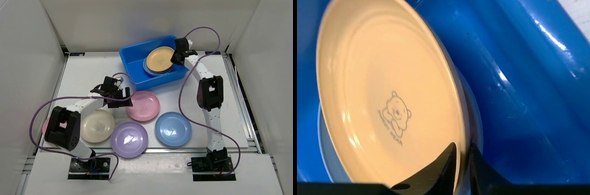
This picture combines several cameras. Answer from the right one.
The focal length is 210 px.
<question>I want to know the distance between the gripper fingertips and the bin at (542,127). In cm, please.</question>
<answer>8.8</answer>
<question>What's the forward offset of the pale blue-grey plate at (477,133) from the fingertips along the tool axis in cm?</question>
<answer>2.9</answer>
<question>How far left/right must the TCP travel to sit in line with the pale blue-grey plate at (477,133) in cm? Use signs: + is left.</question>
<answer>-1.1</answer>
